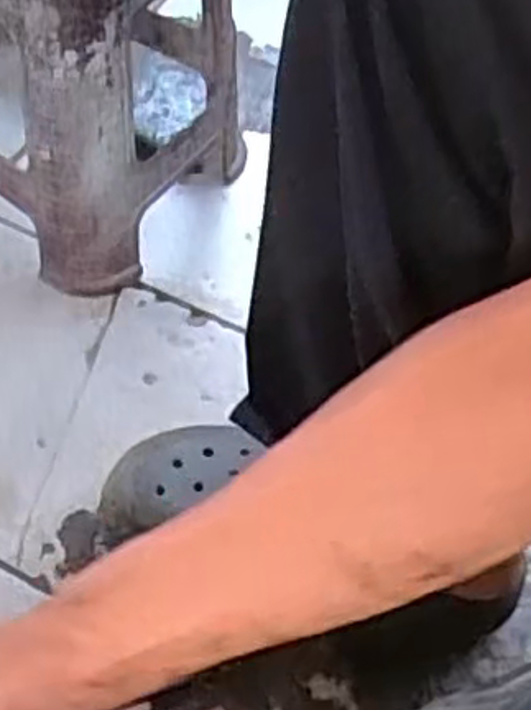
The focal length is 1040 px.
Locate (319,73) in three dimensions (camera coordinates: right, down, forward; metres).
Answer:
(0.024, -0.123, 0.445)

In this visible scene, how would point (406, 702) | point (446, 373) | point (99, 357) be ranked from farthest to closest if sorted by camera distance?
point (99, 357)
point (406, 702)
point (446, 373)

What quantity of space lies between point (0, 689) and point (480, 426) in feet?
0.715

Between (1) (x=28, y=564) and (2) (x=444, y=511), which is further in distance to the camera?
(1) (x=28, y=564)

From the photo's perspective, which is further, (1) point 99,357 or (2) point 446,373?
(1) point 99,357

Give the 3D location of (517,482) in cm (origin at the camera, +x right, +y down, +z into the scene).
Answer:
(8.6, 4.3, 37.0)

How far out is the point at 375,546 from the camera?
1.279ft

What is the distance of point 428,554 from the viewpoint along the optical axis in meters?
0.386

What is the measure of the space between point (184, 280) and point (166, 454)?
0.199m

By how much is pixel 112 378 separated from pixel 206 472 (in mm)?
146

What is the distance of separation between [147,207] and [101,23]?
8.21 inches

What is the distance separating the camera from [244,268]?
87.5 centimetres

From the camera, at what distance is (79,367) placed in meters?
0.808

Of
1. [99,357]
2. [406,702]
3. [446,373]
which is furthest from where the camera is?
[99,357]

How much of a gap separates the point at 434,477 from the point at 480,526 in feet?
0.080

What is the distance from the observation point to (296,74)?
45.1 centimetres

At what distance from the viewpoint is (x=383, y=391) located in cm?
38.2

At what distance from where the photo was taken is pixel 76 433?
2.548ft

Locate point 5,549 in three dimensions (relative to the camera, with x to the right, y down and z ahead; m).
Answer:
(-0.179, 0.133, 0.722)

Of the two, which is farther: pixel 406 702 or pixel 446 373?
pixel 406 702

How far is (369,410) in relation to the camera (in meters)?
0.383

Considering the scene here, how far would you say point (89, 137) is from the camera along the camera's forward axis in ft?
2.383

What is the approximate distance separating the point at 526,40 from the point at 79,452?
1.647 feet
